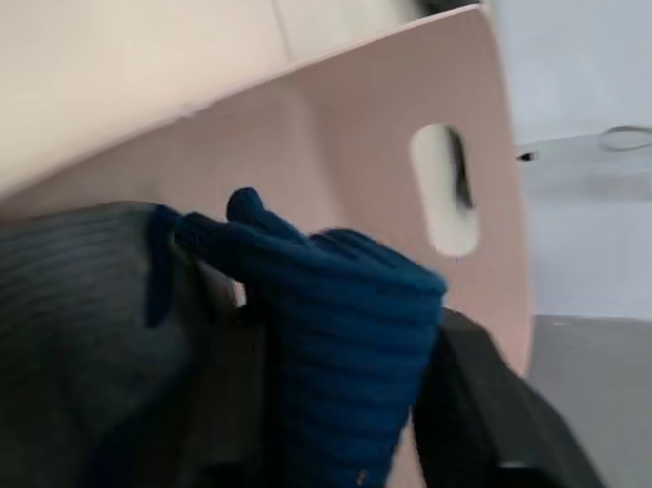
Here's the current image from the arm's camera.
If you measured from the camera, would point (511, 250) or point (324, 334) be closer? Point (324, 334)
what is the distance from camera to point (250, 1) minus the distance to the dark navy socks @ (332, 378)
Measure in mm. 154 millimetres
How far from point (432, 323) is point (324, 334) (mm)? 15 millimetres
